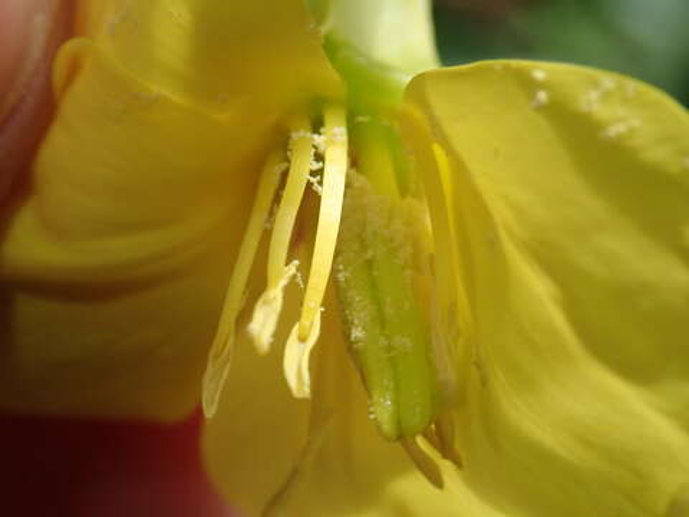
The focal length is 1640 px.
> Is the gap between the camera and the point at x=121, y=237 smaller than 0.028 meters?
no
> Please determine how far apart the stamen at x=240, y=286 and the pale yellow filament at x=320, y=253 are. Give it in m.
0.004 meters
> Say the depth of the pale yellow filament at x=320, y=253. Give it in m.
0.060 meters
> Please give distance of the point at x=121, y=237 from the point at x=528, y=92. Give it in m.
0.019 meters
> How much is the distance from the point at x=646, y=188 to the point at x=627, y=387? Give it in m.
0.008 meters
